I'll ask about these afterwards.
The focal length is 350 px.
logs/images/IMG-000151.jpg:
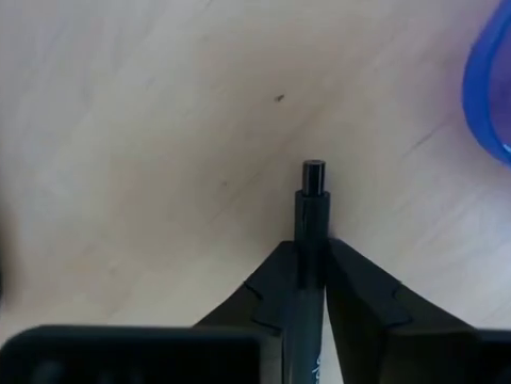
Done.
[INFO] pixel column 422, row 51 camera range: 8cm.
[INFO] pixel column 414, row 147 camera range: 9cm.
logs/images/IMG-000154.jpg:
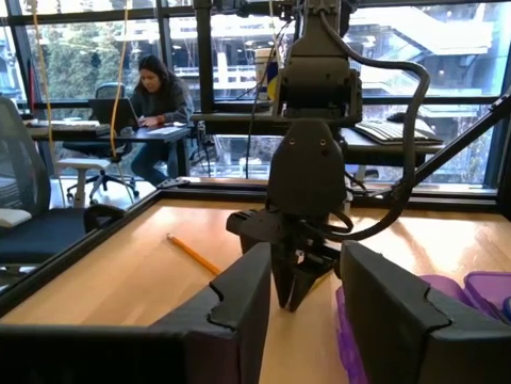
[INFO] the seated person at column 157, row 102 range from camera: 249cm.
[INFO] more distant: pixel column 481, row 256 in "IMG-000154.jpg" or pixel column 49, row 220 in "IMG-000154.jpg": Pixel column 49, row 220 in "IMG-000154.jpg".
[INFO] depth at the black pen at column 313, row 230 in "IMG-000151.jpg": 9cm.
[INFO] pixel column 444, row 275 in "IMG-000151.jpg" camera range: 10cm.
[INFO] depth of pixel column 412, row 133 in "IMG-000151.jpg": 9cm.
